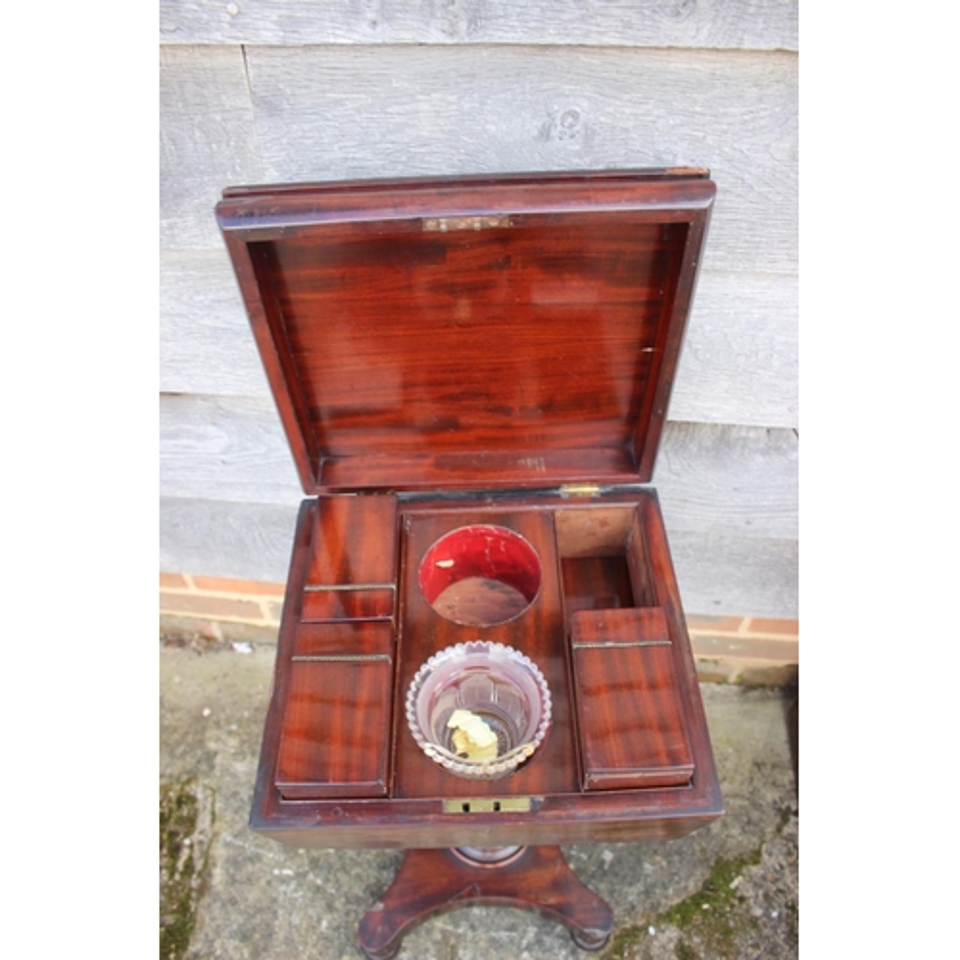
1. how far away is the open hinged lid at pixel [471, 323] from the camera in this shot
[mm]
1289 mm
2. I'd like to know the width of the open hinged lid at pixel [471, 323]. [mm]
388 mm
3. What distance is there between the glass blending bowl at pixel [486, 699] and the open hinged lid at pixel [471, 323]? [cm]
35.1 cm
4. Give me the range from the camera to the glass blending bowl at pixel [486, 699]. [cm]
133.3 cm
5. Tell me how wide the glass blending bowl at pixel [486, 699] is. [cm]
13.0 cm
